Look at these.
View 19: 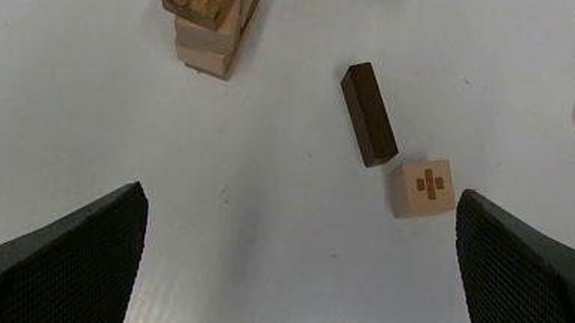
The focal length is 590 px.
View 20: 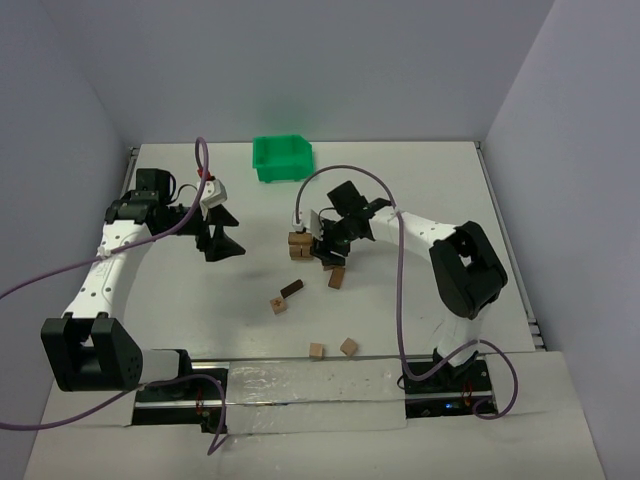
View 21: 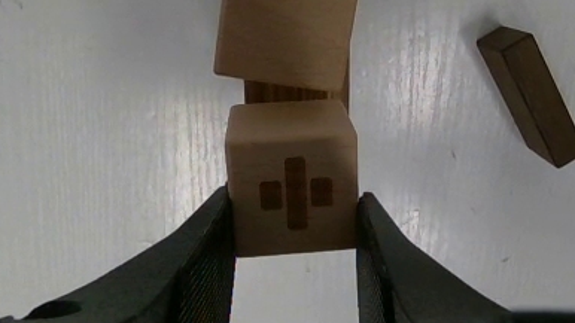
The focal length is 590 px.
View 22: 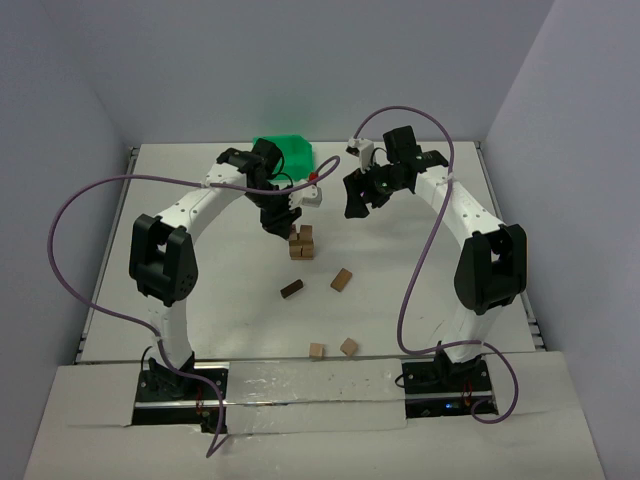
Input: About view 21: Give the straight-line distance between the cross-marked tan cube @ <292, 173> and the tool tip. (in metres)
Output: 0.020m
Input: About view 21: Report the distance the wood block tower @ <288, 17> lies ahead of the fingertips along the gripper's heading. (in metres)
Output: 0.020m
